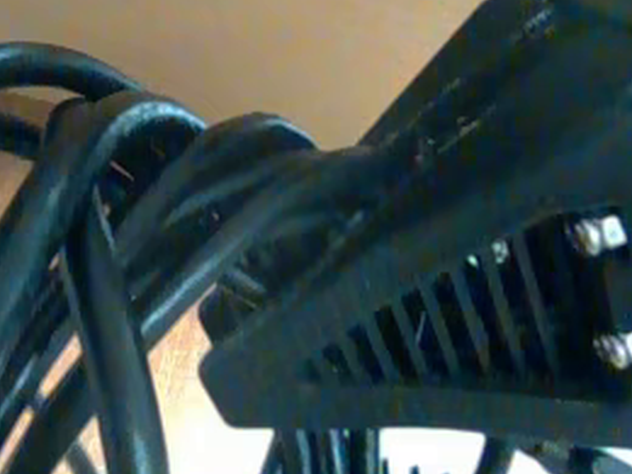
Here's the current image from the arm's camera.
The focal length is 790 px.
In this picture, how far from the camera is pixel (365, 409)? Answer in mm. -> About 132 mm.
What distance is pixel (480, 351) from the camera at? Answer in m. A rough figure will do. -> About 0.13 m.
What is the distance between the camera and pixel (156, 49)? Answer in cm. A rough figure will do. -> About 74 cm.
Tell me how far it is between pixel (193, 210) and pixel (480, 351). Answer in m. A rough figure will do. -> About 0.05 m.
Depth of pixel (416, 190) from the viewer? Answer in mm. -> About 116 mm.
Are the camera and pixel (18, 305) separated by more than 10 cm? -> Nope.
